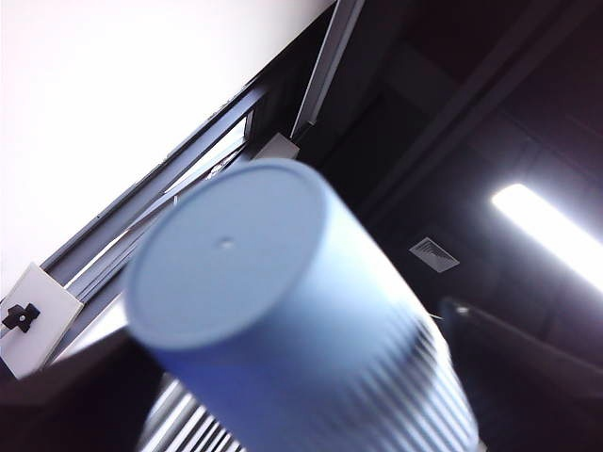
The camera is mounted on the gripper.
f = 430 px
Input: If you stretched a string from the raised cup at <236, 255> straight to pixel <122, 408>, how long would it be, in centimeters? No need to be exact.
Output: Close to 4 centimeters.
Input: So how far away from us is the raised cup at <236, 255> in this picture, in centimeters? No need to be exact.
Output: It's 9 centimeters away.
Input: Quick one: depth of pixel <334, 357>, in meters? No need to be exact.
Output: About 0.09 meters.
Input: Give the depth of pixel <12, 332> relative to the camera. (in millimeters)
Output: Estimated at 1005 millimeters.
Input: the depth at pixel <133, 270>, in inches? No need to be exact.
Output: The camera is 4 inches from pixel <133, 270>.
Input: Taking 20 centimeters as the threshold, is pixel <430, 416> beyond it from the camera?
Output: no
